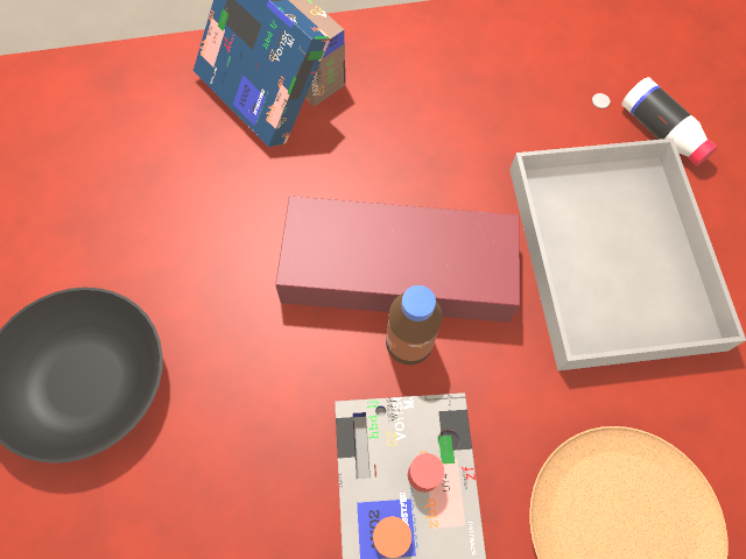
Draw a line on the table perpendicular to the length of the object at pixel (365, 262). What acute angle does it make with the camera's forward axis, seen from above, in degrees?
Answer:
5
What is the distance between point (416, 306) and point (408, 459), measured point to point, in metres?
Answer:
0.15
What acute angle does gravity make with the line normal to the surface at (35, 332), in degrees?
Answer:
42
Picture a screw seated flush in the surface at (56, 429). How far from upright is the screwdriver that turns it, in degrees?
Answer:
28
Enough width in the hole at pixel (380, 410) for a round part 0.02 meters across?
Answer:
no
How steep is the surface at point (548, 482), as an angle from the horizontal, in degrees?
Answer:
22
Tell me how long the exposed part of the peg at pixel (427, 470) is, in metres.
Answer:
0.03
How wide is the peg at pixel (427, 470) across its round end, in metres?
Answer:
0.03
